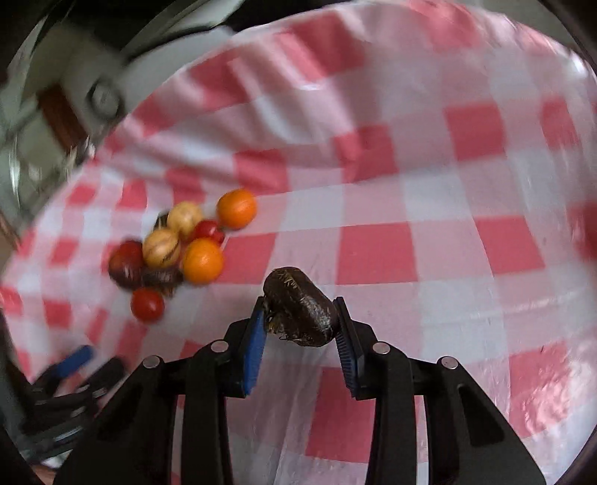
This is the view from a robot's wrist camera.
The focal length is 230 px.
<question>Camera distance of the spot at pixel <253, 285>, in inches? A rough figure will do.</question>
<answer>roughly 7 inches</answer>
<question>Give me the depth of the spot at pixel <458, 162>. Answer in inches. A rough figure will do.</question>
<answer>roughly 6 inches</answer>
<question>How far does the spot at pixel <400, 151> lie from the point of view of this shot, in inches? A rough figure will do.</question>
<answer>roughly 7 inches</answer>
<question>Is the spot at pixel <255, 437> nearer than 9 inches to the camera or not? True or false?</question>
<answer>true</answer>
